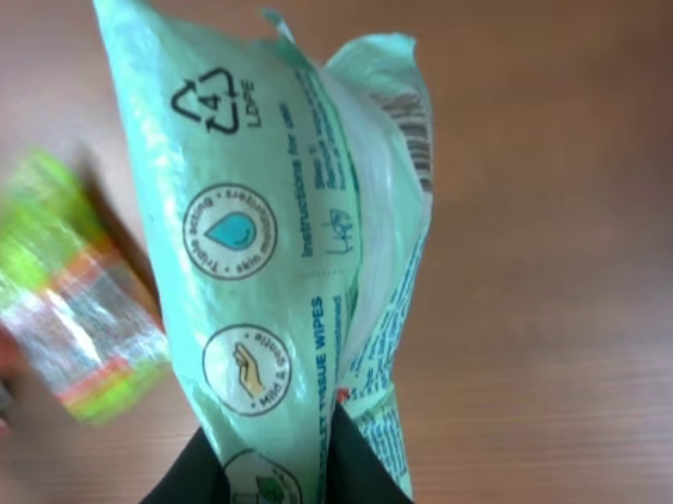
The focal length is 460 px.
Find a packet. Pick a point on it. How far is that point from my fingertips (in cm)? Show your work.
Where the fingertips would meet: pixel (279, 417), depth: about 9.5 cm
Packet: pixel (70, 301), depth: about 34.9 cm
Ahead = object depth - fingertip depth = 34.9 - 9.5 = 25.4 cm
Right of the fingertips: about -16.1 cm
Down from the fingertips: about 0.4 cm
Total distance = sqrt(ahead^2 + right^2 + down^2) = sqrt(25.4^2 + (-16.1)^2 + 0.4^2) = 30.1 cm
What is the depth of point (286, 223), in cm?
6.8
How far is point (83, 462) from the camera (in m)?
0.406
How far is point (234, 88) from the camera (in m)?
0.068
